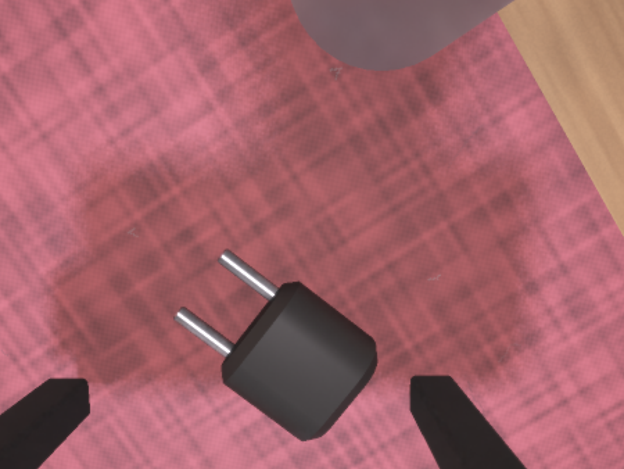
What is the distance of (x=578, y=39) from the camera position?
0.14 meters

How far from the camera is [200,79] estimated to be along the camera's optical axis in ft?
0.45

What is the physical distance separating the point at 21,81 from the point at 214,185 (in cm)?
5.8

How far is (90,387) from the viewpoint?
0.459 ft

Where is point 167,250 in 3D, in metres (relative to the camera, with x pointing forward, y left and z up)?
(0.138, 0.041, -0.005)

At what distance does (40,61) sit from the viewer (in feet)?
0.44

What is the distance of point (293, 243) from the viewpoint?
139mm

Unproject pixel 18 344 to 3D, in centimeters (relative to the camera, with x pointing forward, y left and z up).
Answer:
(13.9, 8.4, -3.2)

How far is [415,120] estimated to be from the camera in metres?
0.14

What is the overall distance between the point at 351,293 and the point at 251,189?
4.0 centimetres

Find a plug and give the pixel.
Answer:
(291, 354)

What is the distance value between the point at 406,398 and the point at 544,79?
0.10 metres

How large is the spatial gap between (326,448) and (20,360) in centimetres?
9.2

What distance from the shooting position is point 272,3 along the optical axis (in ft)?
0.44

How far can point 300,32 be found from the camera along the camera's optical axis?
136 millimetres
